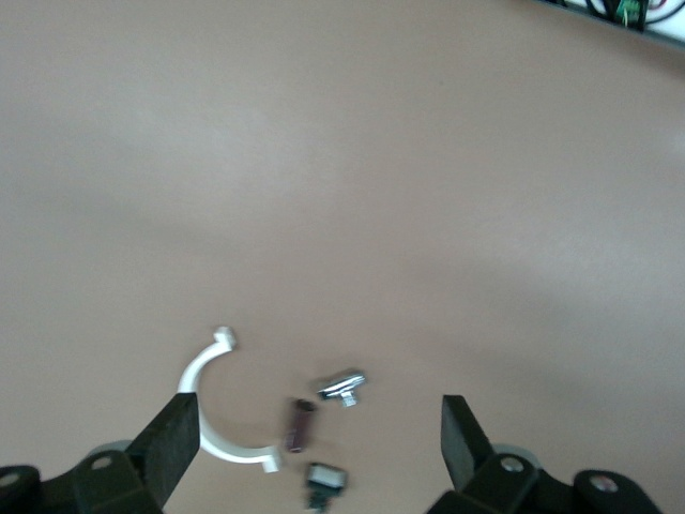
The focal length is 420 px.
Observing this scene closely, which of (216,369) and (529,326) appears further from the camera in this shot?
(216,369)

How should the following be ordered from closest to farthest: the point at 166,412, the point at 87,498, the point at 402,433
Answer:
the point at 87,498 < the point at 166,412 < the point at 402,433

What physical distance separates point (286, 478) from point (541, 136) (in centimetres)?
54.7

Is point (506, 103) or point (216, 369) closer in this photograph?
point (506, 103)

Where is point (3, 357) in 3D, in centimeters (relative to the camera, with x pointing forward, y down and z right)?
(56.7, 13.1, -47.1)

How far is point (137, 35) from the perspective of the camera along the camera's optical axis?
1.646 feet

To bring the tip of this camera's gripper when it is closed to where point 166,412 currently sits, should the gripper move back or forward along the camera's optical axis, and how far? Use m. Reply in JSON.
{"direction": "back", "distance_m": 0.030}

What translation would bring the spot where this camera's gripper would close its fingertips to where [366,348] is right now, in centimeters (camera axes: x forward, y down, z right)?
(36.8, 4.9, 3.7)

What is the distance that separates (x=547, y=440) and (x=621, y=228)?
28.2 cm

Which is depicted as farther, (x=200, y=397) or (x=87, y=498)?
(x=200, y=397)

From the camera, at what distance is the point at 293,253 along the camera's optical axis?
1.716 feet

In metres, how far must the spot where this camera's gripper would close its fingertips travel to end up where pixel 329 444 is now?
0.428

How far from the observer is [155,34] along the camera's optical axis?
500mm

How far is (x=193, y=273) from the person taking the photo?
535 mm

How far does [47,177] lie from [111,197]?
8.9 centimetres

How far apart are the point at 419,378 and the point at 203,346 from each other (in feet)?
0.933

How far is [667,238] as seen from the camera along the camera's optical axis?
1.613 feet

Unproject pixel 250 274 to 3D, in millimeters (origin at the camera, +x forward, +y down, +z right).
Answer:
(530, 17, -121)

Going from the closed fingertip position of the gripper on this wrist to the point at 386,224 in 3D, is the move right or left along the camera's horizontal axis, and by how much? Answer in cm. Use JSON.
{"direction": "right", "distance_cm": 6.1}

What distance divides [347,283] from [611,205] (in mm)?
331

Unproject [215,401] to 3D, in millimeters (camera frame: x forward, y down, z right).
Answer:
(555, 187, -175)

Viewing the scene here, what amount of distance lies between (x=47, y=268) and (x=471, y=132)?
57.2 cm

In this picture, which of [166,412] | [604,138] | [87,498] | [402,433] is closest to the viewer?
[87,498]

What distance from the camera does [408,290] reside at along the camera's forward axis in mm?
519

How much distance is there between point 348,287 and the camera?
1.719 feet

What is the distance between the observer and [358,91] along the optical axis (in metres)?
0.494

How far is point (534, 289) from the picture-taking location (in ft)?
1.670
